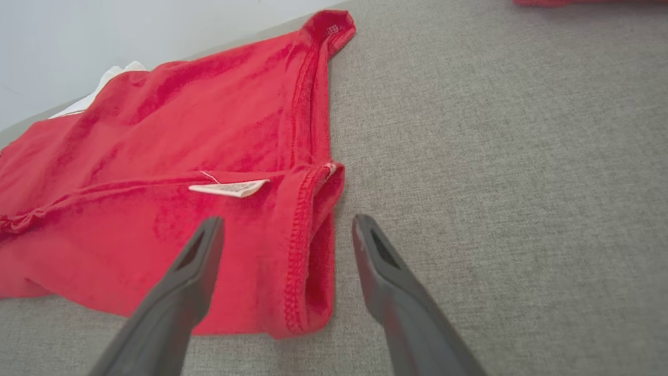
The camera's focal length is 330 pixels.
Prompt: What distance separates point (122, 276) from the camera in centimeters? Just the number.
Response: 17.3

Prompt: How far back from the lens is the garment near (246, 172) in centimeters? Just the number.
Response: 18.7

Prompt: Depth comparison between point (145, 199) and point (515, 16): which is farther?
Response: point (515, 16)

